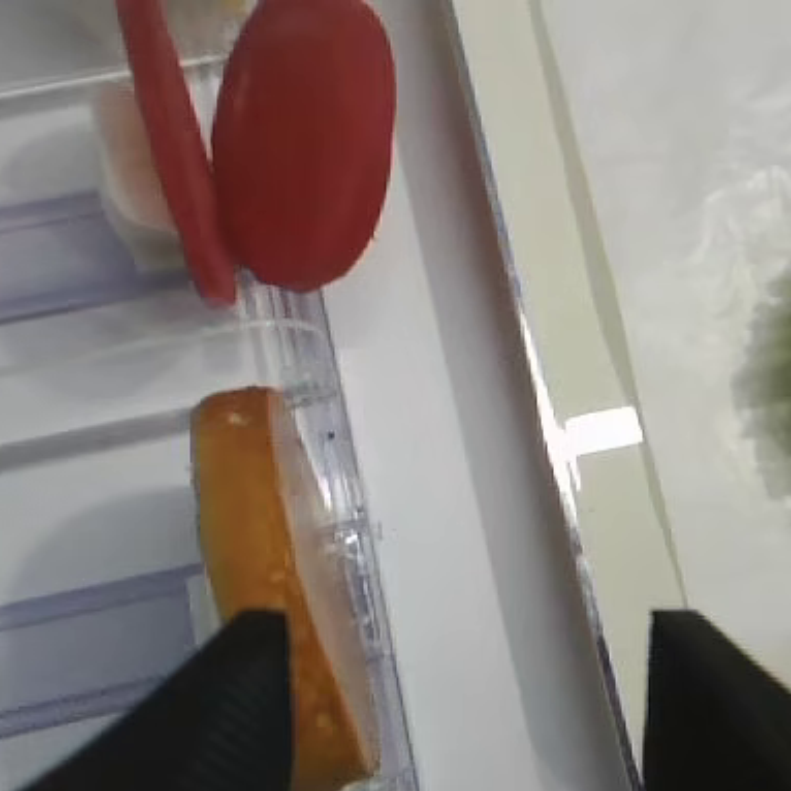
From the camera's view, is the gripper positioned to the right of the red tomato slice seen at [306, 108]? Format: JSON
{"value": true}

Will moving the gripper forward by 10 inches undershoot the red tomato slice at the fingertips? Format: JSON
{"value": false}

